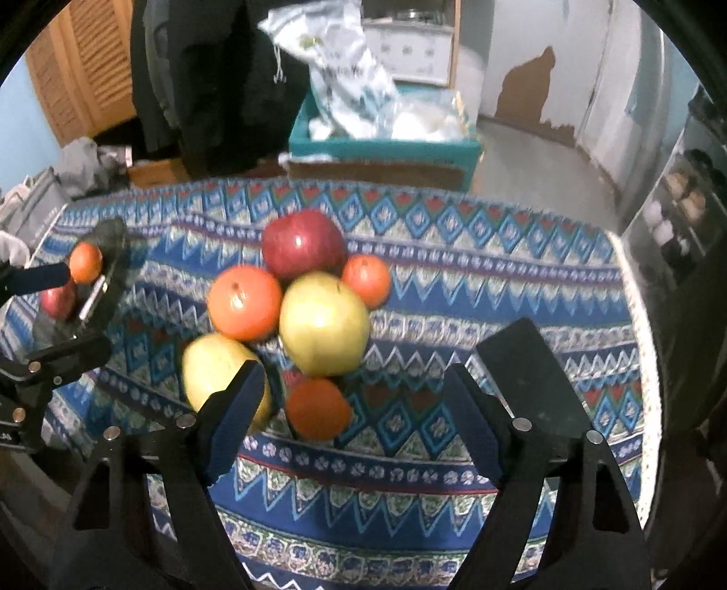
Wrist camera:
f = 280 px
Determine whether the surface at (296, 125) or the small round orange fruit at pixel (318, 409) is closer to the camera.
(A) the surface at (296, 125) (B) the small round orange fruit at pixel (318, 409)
(B)

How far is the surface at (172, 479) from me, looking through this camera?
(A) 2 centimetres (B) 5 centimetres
(B)

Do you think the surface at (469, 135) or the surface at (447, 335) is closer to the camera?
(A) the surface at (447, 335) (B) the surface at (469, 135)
(A)

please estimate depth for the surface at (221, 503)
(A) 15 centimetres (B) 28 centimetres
(A)

